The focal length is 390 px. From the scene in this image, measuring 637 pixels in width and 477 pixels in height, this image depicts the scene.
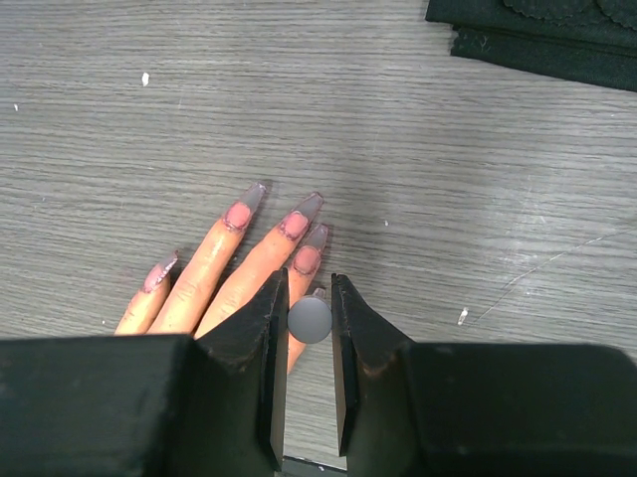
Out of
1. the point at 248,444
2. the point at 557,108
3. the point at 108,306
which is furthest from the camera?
the point at 108,306

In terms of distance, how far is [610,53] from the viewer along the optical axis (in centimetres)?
13.9

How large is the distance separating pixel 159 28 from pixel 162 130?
0.047 m

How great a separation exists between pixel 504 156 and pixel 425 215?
3.9cm

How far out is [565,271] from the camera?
0.527 feet

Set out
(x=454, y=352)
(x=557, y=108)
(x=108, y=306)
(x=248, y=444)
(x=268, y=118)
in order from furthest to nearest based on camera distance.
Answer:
(x=108, y=306), (x=268, y=118), (x=557, y=108), (x=248, y=444), (x=454, y=352)

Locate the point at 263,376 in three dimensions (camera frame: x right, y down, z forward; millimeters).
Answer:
(-9, 23, 64)

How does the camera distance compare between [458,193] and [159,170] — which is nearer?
[458,193]

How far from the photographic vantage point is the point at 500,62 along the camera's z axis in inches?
5.87

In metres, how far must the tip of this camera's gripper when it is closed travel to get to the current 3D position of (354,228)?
0.040

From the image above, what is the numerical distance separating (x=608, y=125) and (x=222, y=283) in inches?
6.95

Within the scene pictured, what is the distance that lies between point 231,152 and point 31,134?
11.6 cm

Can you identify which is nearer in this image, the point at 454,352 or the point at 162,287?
the point at 454,352

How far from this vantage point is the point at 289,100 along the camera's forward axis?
17.3cm

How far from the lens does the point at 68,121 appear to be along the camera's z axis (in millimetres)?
200

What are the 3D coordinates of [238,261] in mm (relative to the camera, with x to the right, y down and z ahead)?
(-40, 12, 191)

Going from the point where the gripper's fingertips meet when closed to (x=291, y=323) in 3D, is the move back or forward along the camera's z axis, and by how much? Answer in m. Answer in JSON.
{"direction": "back", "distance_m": 0.035}

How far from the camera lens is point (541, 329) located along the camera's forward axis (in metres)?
0.167

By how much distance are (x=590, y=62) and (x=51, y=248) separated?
0.891 ft

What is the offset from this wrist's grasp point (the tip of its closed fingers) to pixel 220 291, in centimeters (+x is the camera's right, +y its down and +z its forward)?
(-4.2, 0.6, 2.6)

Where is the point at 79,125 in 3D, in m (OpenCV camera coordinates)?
(-0.124, -0.058, 0.199)

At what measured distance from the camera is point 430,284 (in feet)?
0.572

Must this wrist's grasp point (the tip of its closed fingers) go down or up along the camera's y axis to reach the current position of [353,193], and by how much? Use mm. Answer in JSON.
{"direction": "up", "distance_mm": 38}

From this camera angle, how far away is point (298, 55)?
169mm

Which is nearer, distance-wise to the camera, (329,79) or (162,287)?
(329,79)

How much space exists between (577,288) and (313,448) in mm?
150

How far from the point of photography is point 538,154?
0.508ft
